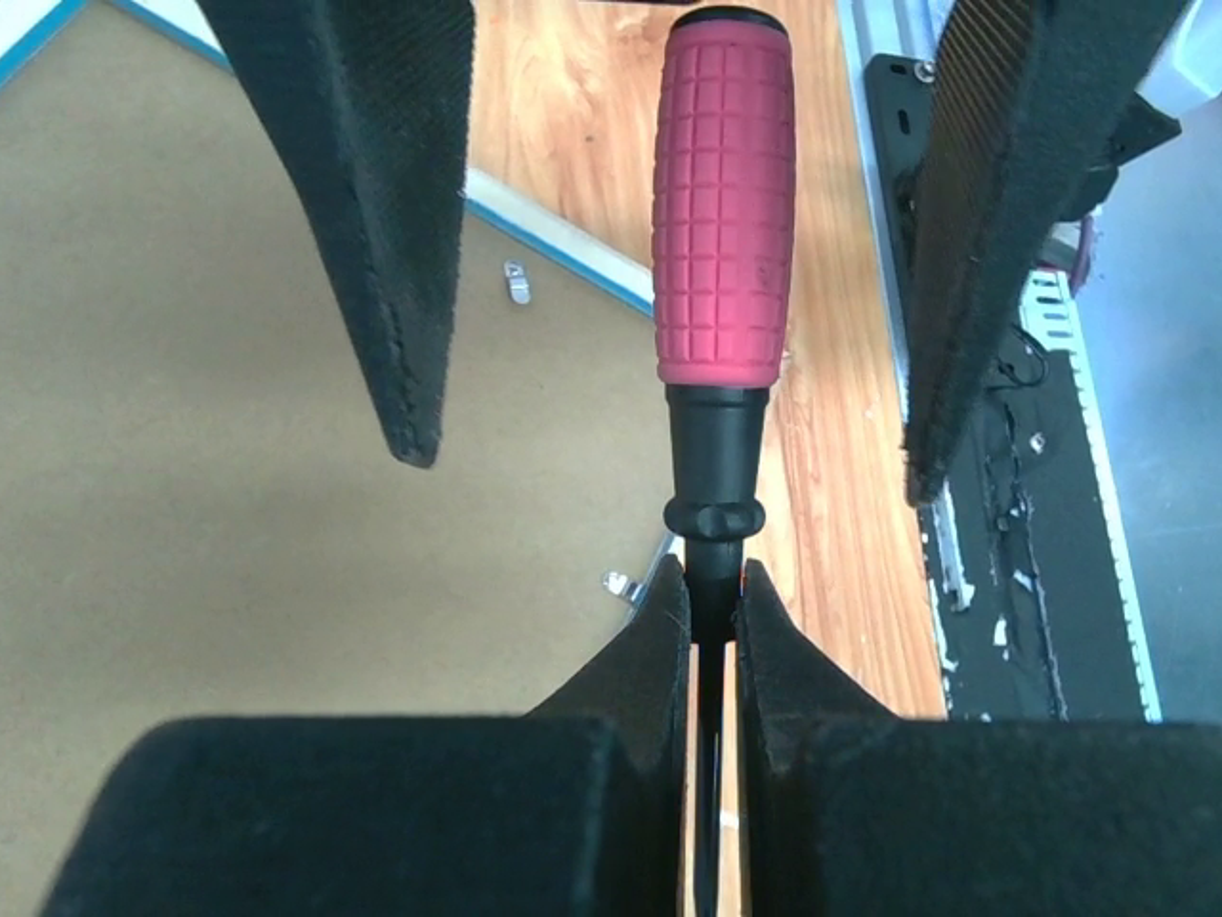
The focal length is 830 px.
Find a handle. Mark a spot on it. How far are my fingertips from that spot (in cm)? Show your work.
Where the fingertips would meet: pixel (719, 570), depth ≈ 14.9 cm
Handle: pixel (728, 170), depth ≈ 11.7 cm
Forward = object depth - fingertip depth = 11.7 - 14.9 = -3.2 cm
Right of the fingertips ≈ 0.1 cm
Down from the fingertips ≈ -6.1 cm
Total distance = sqrt(forward^2 + right^2 + down^2) = sqrt((-3.2)^2 + 0.1^2 + (-6.1)^2) = 6.9 cm
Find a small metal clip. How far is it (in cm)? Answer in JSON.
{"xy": [514, 266], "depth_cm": 35.9}
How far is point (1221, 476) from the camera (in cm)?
48.6
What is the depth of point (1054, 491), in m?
0.44
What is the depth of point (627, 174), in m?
0.40
